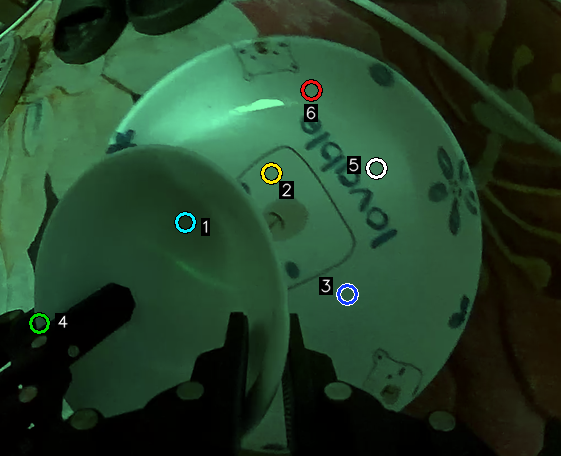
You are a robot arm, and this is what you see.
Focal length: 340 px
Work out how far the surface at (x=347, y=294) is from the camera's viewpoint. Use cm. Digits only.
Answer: 14.8
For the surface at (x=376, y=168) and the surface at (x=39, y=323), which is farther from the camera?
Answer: surface at (x=376, y=168)
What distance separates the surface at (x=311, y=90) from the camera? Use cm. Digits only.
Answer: 15.4
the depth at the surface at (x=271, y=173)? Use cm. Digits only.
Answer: 16.4
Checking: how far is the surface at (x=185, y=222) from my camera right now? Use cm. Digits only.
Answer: 12.6
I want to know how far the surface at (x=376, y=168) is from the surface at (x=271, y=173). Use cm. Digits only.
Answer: 5.0
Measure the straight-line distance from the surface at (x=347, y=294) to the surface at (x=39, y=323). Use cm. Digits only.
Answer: 13.5
